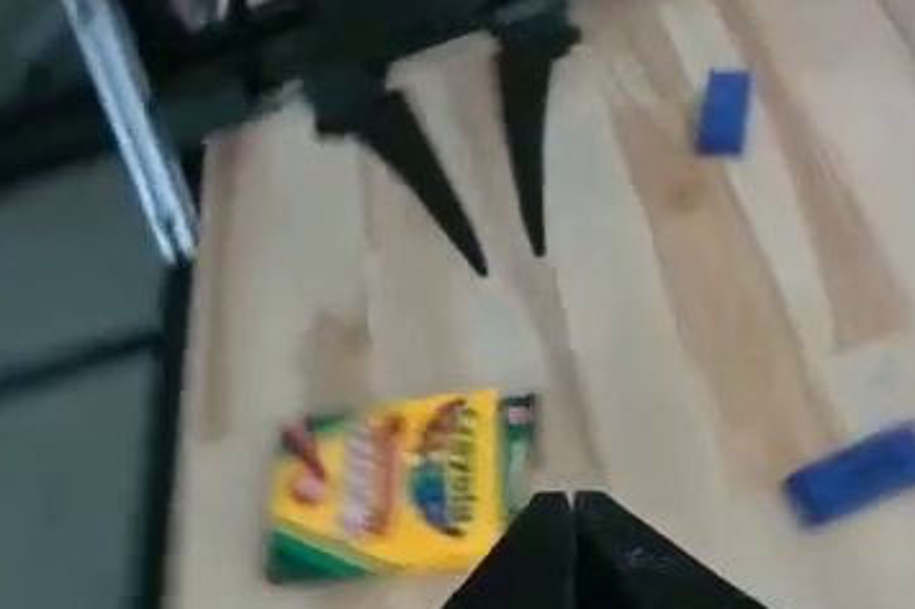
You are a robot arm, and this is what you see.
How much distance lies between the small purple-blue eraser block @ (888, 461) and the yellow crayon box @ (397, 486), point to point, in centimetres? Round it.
Looks like 18 cm.

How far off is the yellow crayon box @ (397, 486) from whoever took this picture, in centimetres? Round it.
The camera is 34 cm from the yellow crayon box @ (397, 486).

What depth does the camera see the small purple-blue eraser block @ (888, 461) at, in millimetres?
289 mm or so.

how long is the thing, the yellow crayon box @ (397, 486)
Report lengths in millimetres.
108 mm, roughly.

